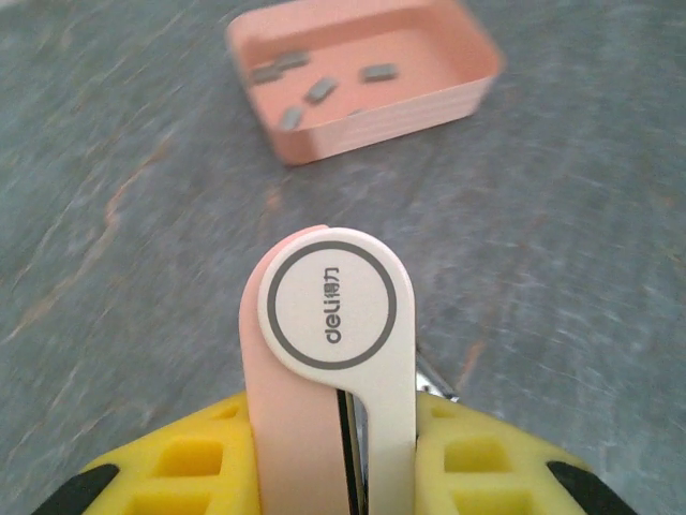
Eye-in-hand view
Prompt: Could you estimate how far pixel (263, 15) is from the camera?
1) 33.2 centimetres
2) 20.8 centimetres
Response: 1

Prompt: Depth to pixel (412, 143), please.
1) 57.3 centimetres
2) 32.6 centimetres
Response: 2

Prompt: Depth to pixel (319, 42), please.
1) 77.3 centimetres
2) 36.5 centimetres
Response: 2

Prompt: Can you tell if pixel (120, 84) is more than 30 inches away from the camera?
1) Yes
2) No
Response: 2

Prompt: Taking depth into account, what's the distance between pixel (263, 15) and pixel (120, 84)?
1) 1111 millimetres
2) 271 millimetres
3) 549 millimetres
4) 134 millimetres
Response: 4

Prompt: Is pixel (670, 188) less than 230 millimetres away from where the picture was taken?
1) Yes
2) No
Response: 2

